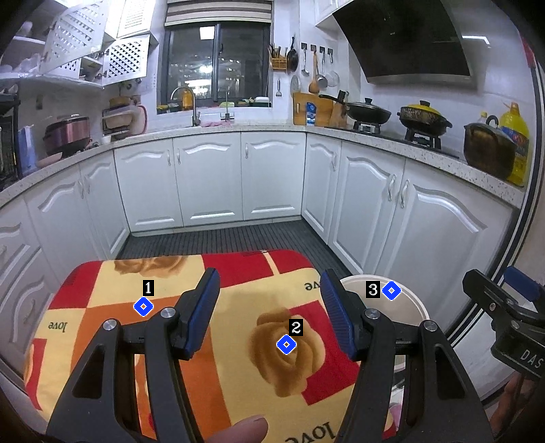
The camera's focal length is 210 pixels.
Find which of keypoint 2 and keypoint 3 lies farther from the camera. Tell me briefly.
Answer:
Keypoint 3, by depth.
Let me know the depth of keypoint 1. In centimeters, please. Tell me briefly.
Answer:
Maybe 29.4 centimetres.
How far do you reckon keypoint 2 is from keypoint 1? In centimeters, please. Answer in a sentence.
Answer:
It's about 24.6 centimetres.
